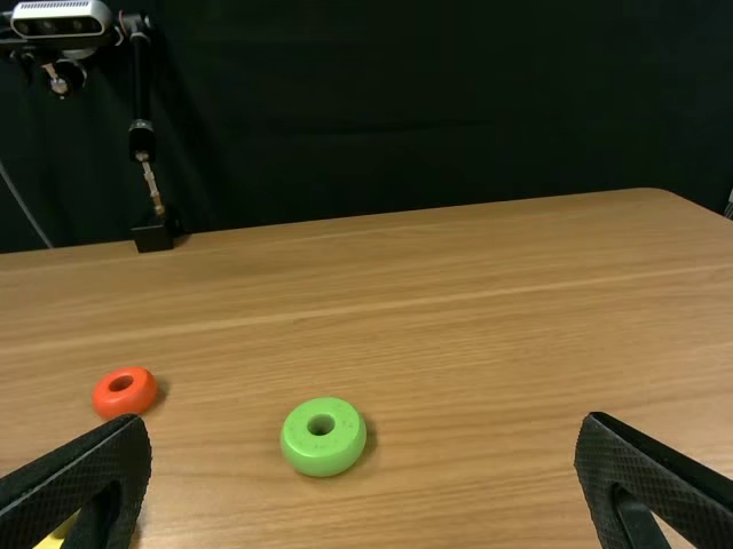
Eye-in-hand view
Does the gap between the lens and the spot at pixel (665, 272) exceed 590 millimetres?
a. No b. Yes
a
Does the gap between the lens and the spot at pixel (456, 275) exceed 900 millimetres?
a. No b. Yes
a
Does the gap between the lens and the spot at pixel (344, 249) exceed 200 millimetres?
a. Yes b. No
a
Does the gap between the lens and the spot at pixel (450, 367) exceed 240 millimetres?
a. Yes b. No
a
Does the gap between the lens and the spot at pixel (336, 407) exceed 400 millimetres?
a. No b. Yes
a
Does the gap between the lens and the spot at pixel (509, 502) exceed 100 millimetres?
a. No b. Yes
b
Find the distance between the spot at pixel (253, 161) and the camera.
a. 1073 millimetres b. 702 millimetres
b
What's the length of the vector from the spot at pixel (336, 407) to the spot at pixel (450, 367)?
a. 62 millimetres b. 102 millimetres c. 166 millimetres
b
